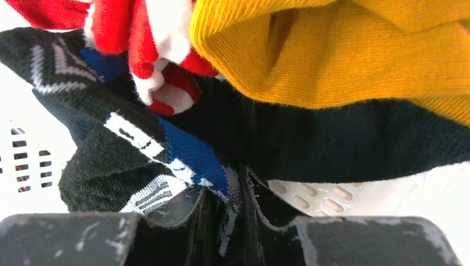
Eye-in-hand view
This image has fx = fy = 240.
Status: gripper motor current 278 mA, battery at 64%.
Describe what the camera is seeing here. This is a close view of several knitted items, probably socks, in mustard yellow, red and white stripes, and black with white and blue details. They are with a white, perforated surface that looks like a plastic basket. A dark gripper shows at the bottom edge.
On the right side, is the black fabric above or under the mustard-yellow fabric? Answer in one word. Under
Does the end effector need a leftward or rightward shift to align with the mustard-yellow sock located at column 343, row 50? right
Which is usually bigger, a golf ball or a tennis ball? A tennis ball
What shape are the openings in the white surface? Elongated with rounded ends
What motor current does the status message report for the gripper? The gripper motor current is 278 mA.
